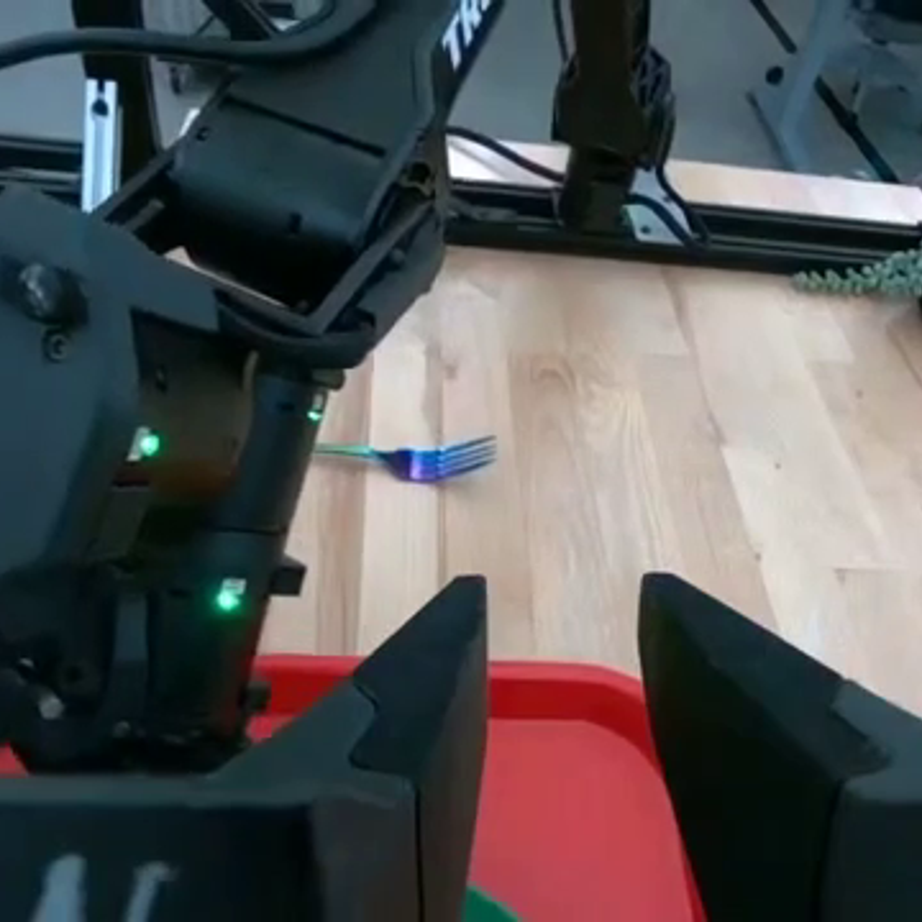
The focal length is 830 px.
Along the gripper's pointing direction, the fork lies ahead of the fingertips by 374 mm.
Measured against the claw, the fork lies left.
